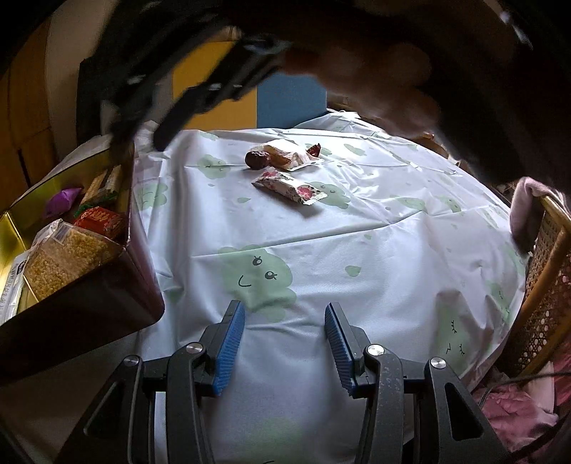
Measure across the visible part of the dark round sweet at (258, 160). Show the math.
Real size ≈ 3.2 cm
Edge pixels: (244, 160), (269, 160)
Size in the image = 269 − 244 = 25 px
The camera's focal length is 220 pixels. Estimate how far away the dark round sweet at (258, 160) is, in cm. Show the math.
Distance from the camera = focal length × real size ÷ size in the image = 220 × 3.2 ÷ 25 = 28.2 cm
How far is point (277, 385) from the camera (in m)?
0.095
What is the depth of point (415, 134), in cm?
6.0
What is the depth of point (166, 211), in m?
0.196
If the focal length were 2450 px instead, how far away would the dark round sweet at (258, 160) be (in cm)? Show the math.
Distance from the camera = focal length × real size ÷ size in the image = 2450 × 3.2 ÷ 25 = 313.6 cm
